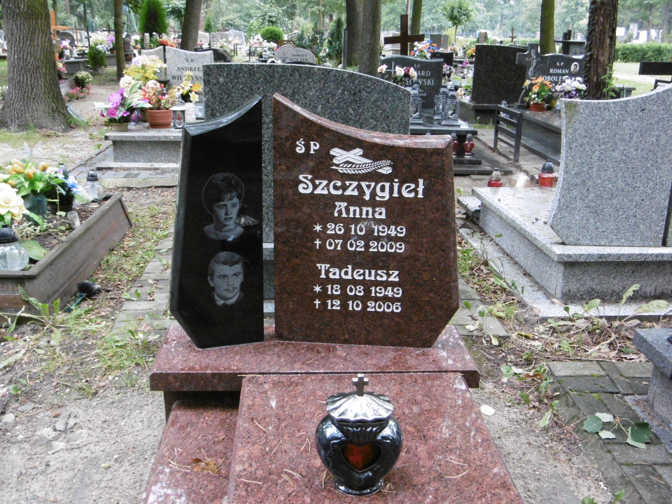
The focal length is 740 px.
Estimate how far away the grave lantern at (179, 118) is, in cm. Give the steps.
Opposite edges: (178, 106), (178, 128)
Real size ≈ 21.2 cm
Apparent size = 128 − 106 = 22 px
Depth = focal length × real size / apparent size = 740 × 21.2 / 22 = 713.1 cm
